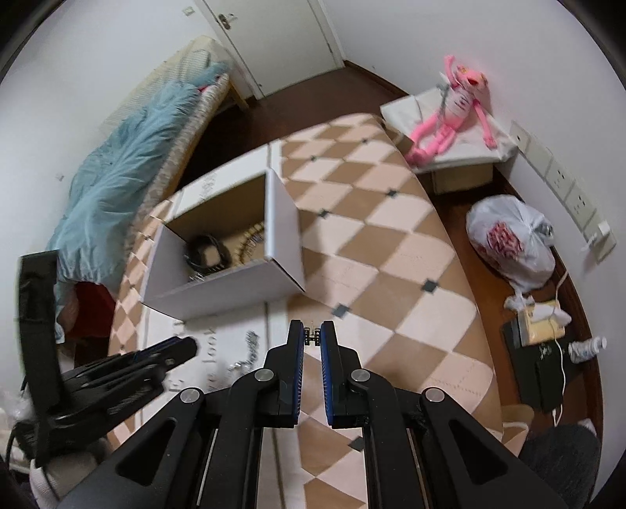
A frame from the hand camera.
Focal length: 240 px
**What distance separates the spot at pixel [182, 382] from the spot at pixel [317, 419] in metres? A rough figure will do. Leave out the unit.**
0.17

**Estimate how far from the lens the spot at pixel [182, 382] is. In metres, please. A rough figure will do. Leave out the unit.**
0.24

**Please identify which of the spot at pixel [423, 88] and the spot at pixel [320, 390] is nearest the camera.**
spot at pixel [320, 390]

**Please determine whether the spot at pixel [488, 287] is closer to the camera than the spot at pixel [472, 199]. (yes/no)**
yes

